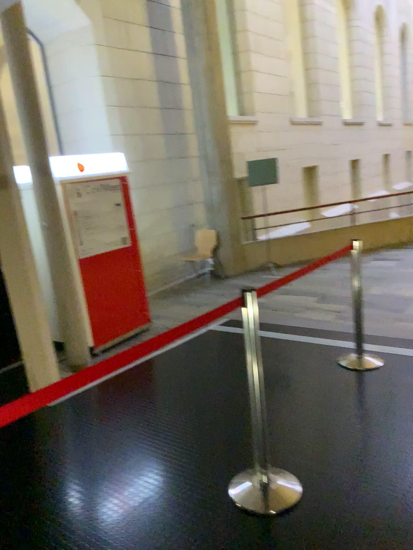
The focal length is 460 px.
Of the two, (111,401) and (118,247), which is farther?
(118,247)

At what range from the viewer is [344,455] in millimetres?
2449

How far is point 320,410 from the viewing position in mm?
2971

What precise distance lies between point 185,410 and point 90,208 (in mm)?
2493

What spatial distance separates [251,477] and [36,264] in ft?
7.80

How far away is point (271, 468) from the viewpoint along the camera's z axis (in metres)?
2.37

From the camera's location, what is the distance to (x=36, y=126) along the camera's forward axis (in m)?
4.24

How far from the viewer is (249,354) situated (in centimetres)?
212

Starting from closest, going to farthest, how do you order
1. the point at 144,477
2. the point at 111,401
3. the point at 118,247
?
1. the point at 144,477
2. the point at 111,401
3. the point at 118,247

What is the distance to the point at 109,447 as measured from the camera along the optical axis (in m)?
2.75

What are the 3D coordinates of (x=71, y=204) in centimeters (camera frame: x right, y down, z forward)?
(-132, -64, 450)

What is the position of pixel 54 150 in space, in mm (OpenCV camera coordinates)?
(-1630, -1275, 4922)

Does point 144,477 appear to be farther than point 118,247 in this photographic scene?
No

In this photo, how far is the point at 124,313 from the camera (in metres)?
4.93

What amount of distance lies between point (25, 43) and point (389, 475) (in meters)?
4.30

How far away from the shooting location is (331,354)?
13.0 feet

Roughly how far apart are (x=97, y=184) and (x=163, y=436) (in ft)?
9.31

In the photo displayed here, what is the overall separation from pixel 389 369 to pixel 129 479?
218 cm

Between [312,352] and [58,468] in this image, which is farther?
[312,352]

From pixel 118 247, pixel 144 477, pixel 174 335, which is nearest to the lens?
pixel 174 335

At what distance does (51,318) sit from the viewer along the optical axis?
4379mm

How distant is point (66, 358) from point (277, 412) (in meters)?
2.34

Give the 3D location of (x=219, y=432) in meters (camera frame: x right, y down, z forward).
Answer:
(0.09, 1.01, 2.83)
